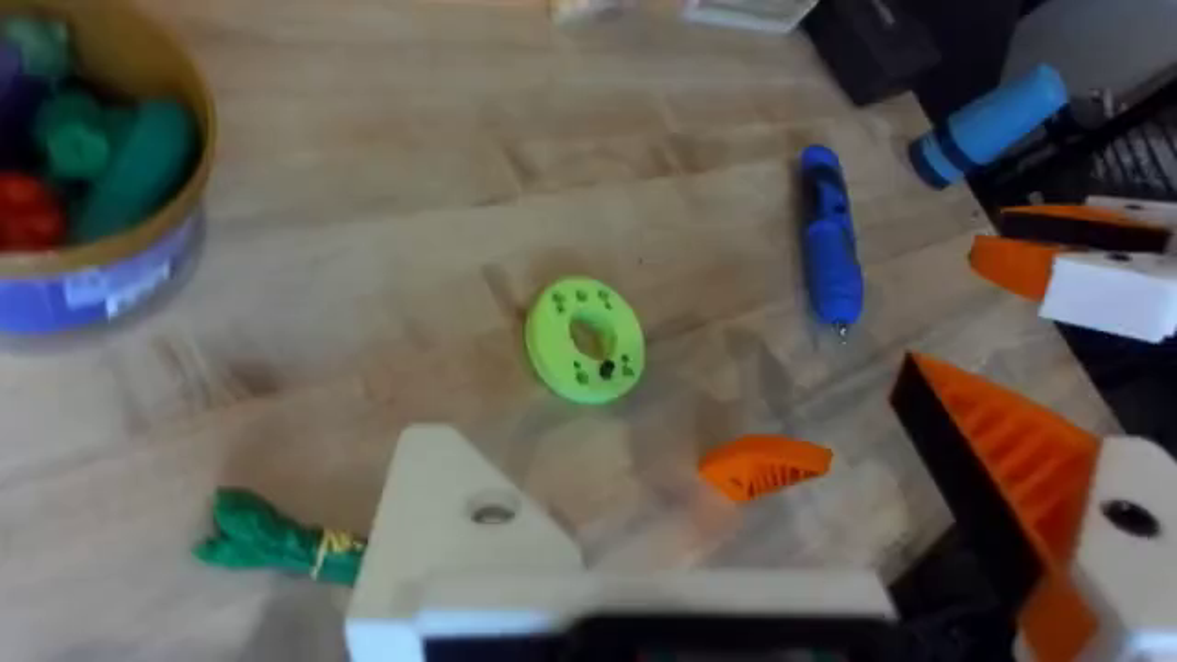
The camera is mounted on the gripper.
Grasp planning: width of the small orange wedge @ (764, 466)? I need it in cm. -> Probably around 4.3 centimetres.
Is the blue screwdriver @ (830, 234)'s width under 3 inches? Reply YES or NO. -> YES
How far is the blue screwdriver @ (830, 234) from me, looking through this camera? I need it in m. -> The depth is 0.626 metres.
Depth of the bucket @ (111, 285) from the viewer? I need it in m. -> I'd estimate 0.283 metres.
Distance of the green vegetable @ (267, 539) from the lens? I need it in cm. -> About 31.2 centimetres from the camera.
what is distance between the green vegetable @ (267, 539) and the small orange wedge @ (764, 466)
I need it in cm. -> 29.8 centimetres or so.
